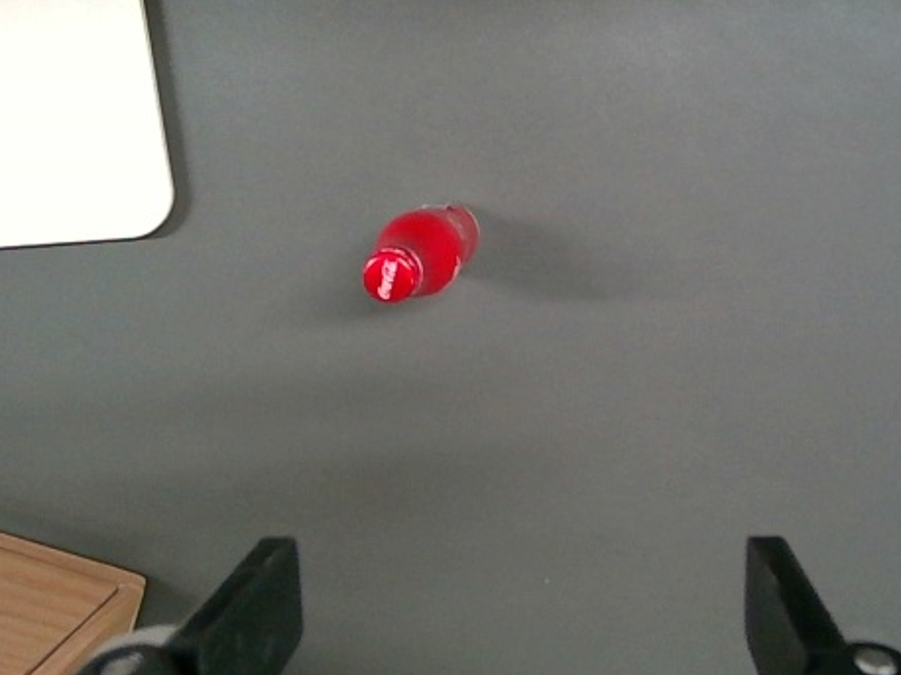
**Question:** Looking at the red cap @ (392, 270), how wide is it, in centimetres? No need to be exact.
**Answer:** Probably around 3 cm.

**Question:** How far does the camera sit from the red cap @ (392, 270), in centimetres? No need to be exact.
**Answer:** The camera is 39 cm from the red cap @ (392, 270).

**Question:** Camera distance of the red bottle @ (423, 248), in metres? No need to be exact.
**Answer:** 0.43 m.

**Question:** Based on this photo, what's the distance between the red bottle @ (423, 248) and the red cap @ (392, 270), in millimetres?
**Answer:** About 35 mm.

